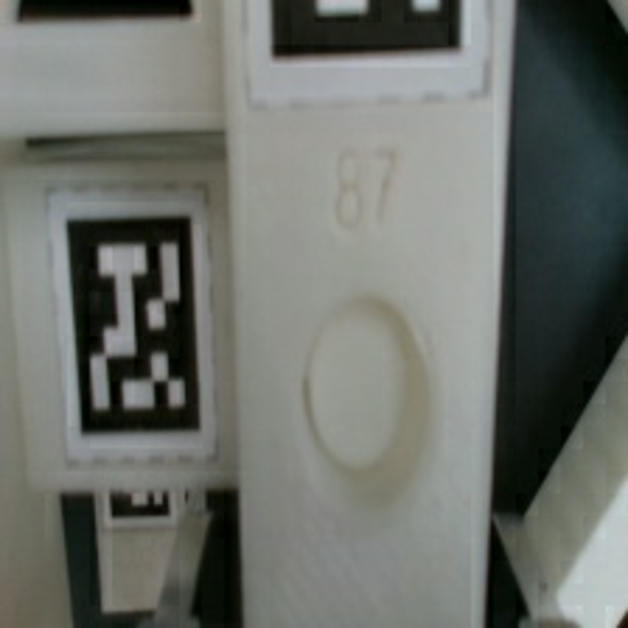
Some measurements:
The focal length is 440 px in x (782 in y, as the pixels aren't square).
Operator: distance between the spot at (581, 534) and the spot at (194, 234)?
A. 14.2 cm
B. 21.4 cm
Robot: A.
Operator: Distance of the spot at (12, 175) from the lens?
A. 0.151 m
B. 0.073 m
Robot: B.
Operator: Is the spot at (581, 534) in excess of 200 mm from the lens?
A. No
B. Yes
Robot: A.
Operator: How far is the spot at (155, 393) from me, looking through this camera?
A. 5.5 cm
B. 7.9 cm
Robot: B.
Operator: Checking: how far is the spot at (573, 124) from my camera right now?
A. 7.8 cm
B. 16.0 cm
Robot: B.
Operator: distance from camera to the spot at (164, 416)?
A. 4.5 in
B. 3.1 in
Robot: B.
